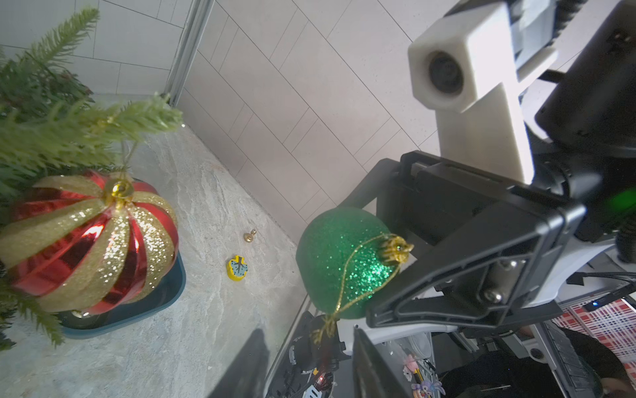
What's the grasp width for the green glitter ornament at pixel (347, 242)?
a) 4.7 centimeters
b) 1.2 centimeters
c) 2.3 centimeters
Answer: a
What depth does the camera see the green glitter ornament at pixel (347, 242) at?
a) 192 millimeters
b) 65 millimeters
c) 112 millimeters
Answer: c
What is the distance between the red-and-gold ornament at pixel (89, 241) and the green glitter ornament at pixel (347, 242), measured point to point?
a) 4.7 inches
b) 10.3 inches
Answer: a
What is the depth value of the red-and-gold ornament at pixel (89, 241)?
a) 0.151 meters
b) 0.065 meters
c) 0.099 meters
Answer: c
